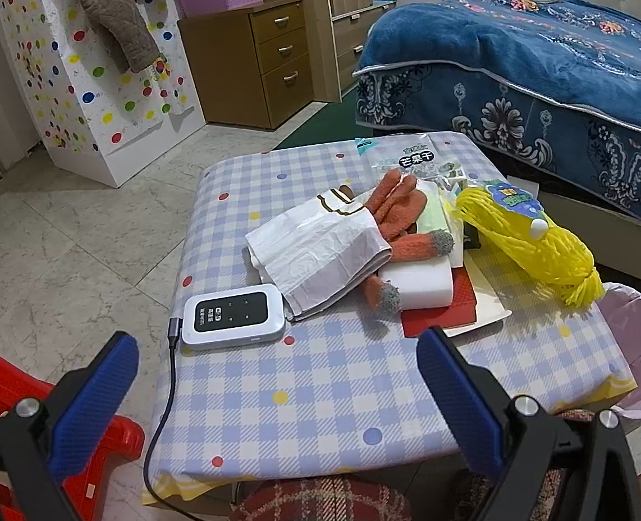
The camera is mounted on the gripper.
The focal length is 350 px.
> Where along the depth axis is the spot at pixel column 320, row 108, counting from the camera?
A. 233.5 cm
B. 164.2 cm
B
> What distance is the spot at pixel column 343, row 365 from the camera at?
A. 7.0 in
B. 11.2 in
B
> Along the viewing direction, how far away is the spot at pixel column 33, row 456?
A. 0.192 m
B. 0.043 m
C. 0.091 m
B
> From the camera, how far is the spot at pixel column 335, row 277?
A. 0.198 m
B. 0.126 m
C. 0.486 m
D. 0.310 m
D
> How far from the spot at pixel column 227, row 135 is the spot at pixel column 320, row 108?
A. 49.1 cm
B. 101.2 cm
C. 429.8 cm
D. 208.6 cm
A
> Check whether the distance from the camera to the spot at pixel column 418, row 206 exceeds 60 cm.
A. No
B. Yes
A
